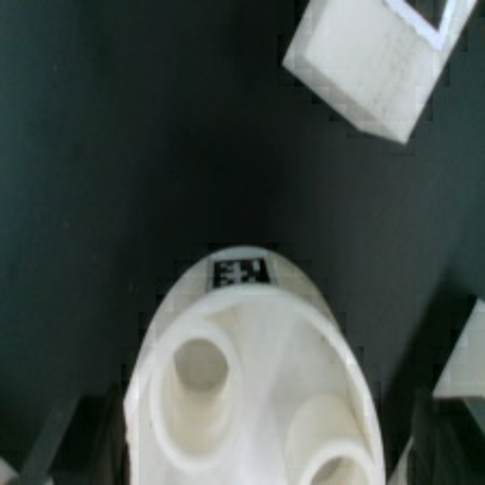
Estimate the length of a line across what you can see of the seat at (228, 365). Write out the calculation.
True size: about 7.8 cm
Edges: (135, 365), (358, 365)
Size in the image = 358 - 135 = 223 px
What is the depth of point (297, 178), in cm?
14.0
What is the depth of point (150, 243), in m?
0.14
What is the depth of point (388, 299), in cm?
15.1
